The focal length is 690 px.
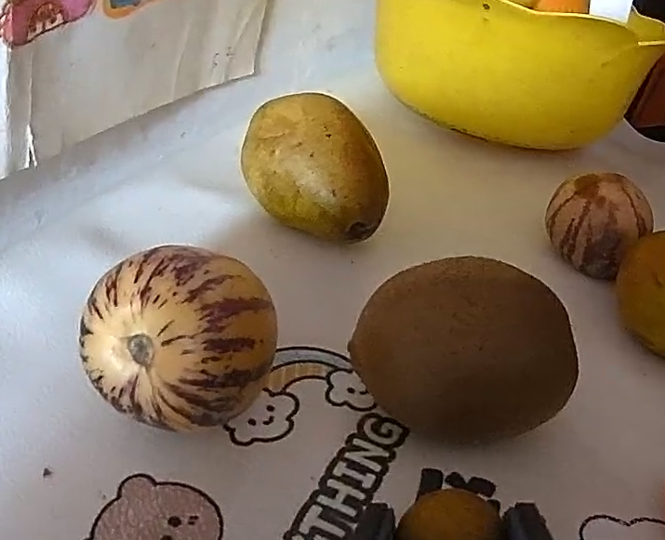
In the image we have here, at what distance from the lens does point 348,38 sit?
459 millimetres

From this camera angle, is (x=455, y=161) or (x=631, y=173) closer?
(x=455, y=161)

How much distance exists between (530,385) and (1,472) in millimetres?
145

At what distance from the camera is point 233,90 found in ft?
1.206

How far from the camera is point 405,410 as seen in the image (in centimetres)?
18.3

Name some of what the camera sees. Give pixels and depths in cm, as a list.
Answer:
- striped melon (179, 339): 16.0 cm
- yellow bowl (499, 74): 35.7 cm
- brown kiwi-like fruit (462, 349): 17.7 cm

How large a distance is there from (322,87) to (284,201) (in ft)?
0.623

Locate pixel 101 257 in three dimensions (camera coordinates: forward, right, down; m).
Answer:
(0.250, -0.087, -0.006)

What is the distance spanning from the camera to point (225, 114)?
36.4cm

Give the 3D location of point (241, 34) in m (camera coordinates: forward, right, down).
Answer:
(0.348, -0.051, -0.124)

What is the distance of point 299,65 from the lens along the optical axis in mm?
424

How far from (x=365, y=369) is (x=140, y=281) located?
2.60 inches

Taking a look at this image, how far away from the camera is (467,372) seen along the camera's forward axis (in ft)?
0.579

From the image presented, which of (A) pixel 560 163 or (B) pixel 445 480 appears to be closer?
(B) pixel 445 480

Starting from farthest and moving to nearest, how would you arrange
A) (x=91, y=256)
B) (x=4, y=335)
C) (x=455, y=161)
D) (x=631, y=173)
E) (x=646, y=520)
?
(x=631, y=173) → (x=455, y=161) → (x=91, y=256) → (x=4, y=335) → (x=646, y=520)

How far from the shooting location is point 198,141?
13.45 inches

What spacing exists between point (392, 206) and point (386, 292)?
0.131 m

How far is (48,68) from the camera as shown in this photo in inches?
9.00
